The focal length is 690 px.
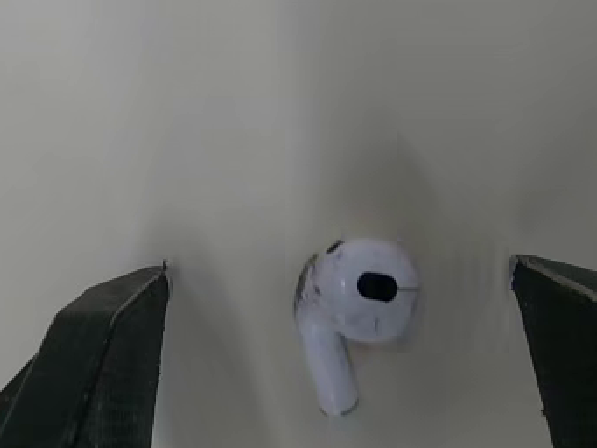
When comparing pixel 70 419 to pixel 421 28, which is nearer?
pixel 70 419

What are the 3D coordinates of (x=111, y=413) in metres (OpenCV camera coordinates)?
(-0.020, 0.020, 0.072)

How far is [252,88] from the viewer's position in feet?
0.306

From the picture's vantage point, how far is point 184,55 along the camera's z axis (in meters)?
0.092

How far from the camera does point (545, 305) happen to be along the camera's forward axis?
0.089 meters

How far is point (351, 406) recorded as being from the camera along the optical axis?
0.350 ft

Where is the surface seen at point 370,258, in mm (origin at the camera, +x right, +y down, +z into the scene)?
(10, 5, 97)

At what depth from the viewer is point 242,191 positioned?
0.098 metres

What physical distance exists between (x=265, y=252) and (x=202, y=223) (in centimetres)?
1.0

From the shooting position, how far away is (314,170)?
9.7cm

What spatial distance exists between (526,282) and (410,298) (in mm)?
16

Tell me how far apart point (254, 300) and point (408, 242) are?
24mm

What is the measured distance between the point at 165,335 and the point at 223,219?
21mm

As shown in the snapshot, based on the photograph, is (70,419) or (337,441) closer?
(70,419)

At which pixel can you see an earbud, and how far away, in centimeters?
(352, 300), 9.8 centimeters

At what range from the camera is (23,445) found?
0.204 feet

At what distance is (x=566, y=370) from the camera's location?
0.278 ft
